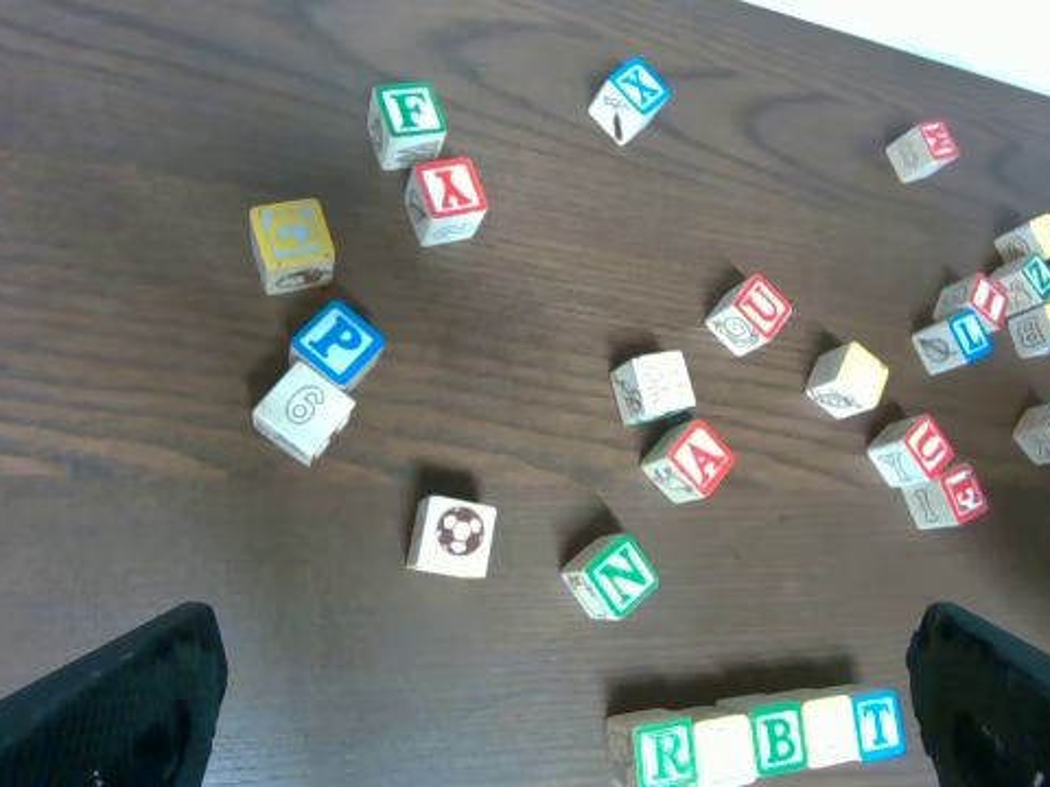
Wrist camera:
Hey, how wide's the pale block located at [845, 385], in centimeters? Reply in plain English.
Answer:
A gripper closing on the pale block located at [845, 385] needs an opening of about 4.3 centimeters.
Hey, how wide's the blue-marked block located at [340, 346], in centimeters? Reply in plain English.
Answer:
A gripper closing on the blue-marked block located at [340, 346] needs an opening of about 3.3 centimeters.
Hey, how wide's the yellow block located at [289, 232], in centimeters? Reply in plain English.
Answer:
A gripper closing on the yellow block located at [289, 232] needs an opening of about 3.0 centimeters.
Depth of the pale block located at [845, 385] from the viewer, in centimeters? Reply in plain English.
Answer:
The estimated depth of the pale block located at [845, 385] from the camera is 40.6 centimeters.
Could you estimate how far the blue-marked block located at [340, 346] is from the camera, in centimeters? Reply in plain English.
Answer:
From the lens, the blue-marked block located at [340, 346] is about 30.7 centimeters away.
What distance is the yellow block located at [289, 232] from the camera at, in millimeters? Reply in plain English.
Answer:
The distance between the lens and the yellow block located at [289, 232] is 311 millimeters.
